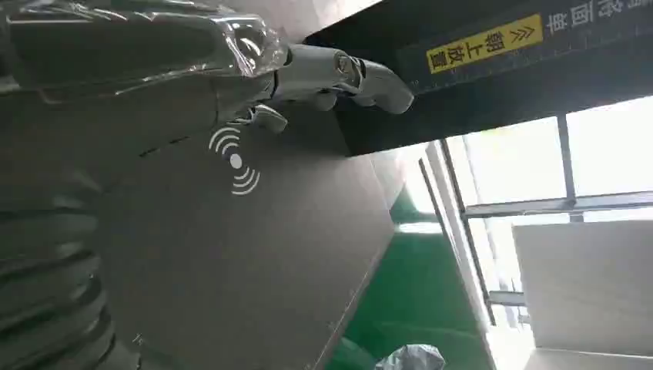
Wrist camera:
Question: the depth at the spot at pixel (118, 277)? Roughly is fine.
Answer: ~19 cm

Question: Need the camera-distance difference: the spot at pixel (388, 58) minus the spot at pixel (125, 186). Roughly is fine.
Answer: ~13 cm

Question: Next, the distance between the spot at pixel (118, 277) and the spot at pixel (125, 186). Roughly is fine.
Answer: ~5 cm

